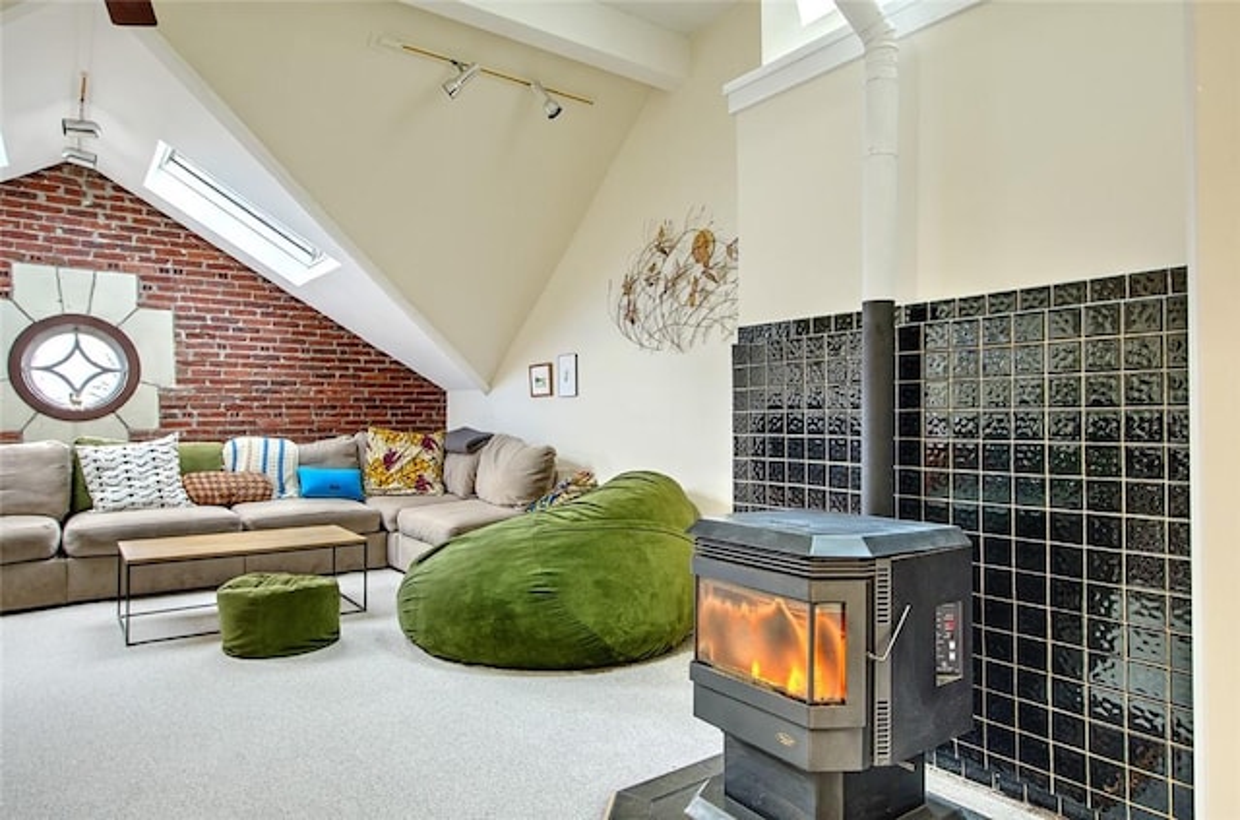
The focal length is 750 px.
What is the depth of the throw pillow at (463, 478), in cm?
553.1
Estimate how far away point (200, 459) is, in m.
5.152
